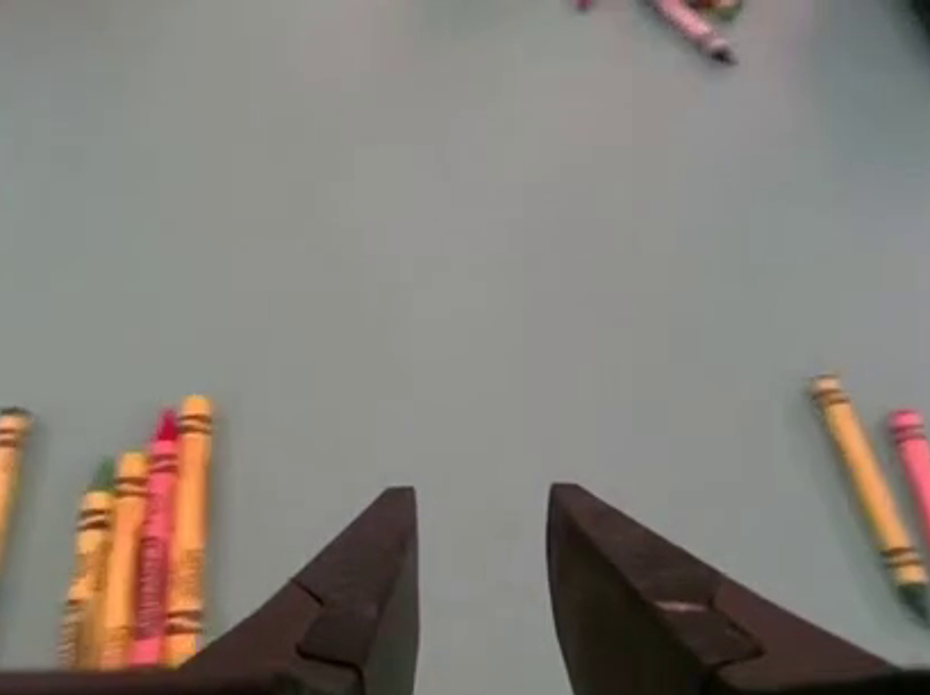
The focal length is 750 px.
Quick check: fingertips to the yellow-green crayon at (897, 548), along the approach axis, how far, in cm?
Approx. 11.5 cm.

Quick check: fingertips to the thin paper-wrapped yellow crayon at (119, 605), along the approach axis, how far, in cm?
Approx. 7.0 cm.

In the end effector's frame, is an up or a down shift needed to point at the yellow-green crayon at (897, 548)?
Down.

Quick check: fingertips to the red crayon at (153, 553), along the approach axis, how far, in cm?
Approx. 8.2 cm.

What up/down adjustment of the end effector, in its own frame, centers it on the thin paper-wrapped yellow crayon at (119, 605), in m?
0.062 m down.

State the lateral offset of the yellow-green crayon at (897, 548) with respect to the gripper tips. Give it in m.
0.148 m right.

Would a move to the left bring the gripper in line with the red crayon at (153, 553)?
Yes.

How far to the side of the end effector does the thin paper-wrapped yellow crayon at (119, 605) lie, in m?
0.089 m left.

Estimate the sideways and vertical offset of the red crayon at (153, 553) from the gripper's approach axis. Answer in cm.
8.3 cm left, then 5.4 cm down.

